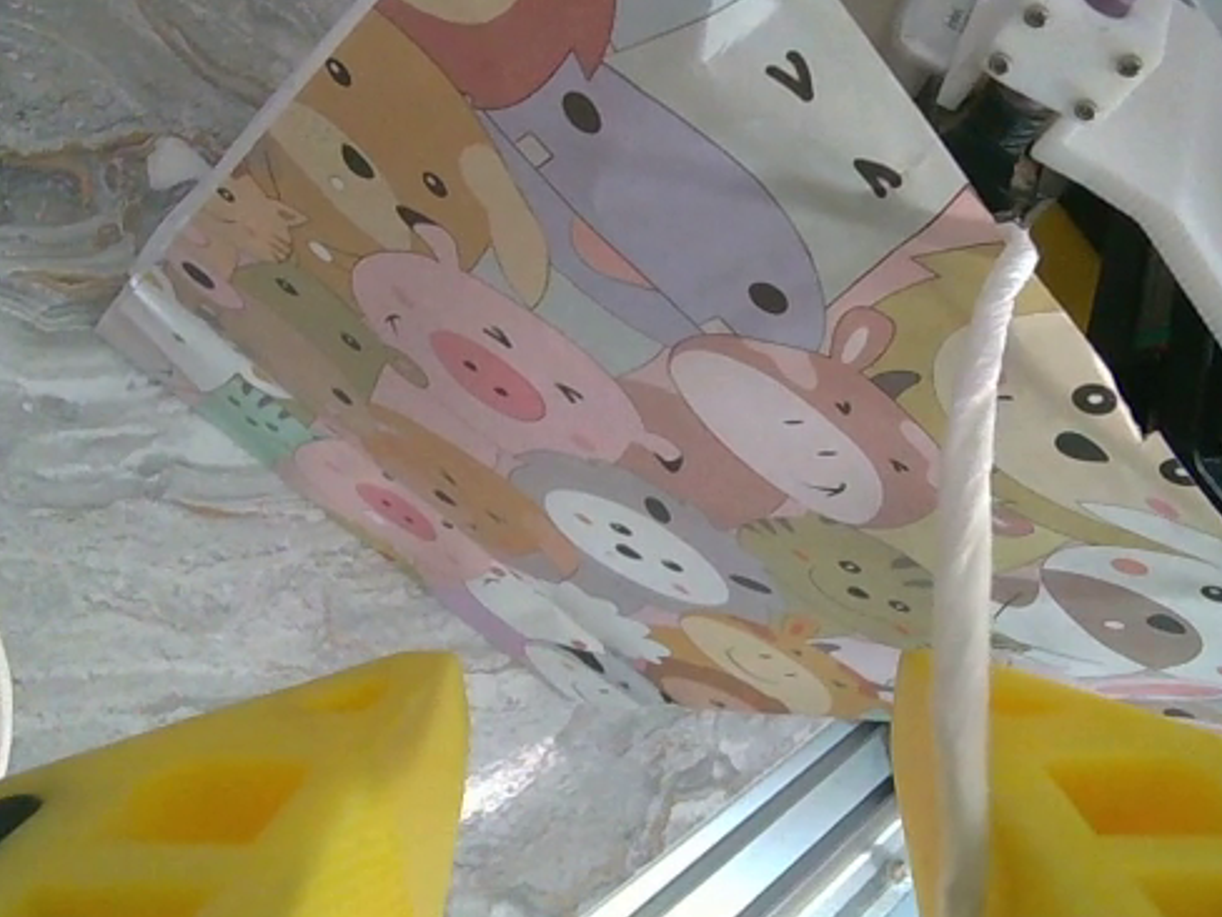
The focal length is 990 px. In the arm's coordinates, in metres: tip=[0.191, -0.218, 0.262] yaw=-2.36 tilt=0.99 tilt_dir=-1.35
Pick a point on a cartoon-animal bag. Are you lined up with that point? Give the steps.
Cartoon-animal bag: pixel (584, 281)
Where the gripper would land if it went straight down: (122, 688)
Offset right in the image ≈ 0.019 m
Offset up in the image ≈ 0.064 m
Image right, in the arm's axes = (cos(yaw), sin(yaw)) = (cos(-2.36), sin(-2.36)) = (-0.710, -0.704)
Image up, in the arm's axes = (-sin(yaw), cos(yaw)) = (0.704, -0.710)
Move = offset right · image right + offset up · image up = 0.019 · (-0.710, -0.704) + 0.064 · (0.704, -0.710) = (0.032, -0.059) m
Target = tip + move = (0.191, -0.218) + (0.032, -0.059) = (0.223, -0.277) m
Distance to move = √(0.032² + (-0.059)²) = 0.067 m
Lined up (within 0.02 m)? 0.067 ≥ 0.02, so no
